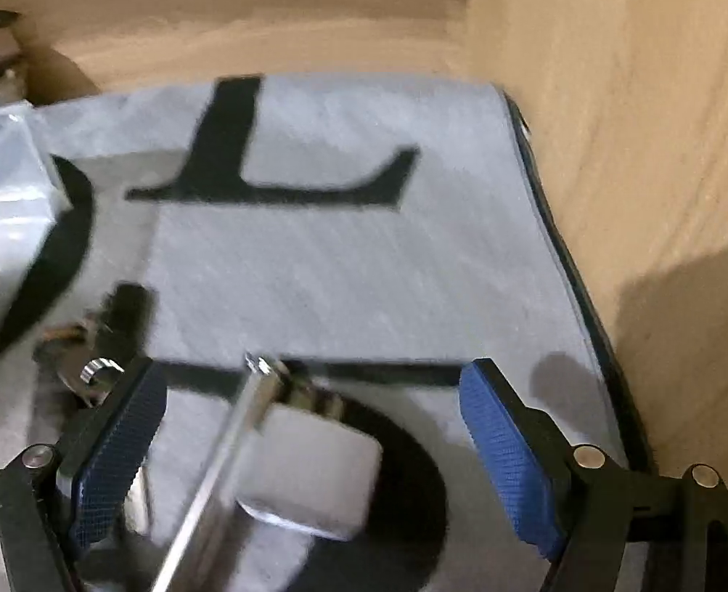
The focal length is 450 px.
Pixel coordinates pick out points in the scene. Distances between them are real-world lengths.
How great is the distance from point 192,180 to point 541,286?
201 mm

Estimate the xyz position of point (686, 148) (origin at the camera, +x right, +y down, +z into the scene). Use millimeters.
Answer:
(110, -45, 115)

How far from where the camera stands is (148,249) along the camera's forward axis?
21.3cm

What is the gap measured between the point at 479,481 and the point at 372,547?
4.3cm

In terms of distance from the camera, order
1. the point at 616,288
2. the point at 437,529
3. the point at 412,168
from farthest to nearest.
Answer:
the point at 412,168 → the point at 616,288 → the point at 437,529

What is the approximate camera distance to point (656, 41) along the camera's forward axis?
115 millimetres

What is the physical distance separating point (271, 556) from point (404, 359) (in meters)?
0.091

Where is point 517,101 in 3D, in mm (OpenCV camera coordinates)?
(100, -118, 251)

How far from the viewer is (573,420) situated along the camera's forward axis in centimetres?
15.5

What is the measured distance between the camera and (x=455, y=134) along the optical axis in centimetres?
25.5

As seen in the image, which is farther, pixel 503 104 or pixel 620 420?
pixel 503 104

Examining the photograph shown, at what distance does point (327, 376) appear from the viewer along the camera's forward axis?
0.174 m

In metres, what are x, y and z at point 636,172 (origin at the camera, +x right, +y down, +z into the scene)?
(0.107, -0.044, 0.147)

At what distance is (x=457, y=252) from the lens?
215 mm

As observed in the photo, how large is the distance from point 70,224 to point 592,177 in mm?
281

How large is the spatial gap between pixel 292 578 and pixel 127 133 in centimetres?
30.0

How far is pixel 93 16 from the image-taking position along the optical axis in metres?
0.292

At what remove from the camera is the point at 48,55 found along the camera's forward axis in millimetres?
310

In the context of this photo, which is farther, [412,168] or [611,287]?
[412,168]

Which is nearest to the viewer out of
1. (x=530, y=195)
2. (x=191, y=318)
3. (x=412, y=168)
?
(x=191, y=318)

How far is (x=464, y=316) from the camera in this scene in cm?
19.2

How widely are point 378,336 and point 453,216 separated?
0.275 feet

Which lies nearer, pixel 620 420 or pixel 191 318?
pixel 620 420
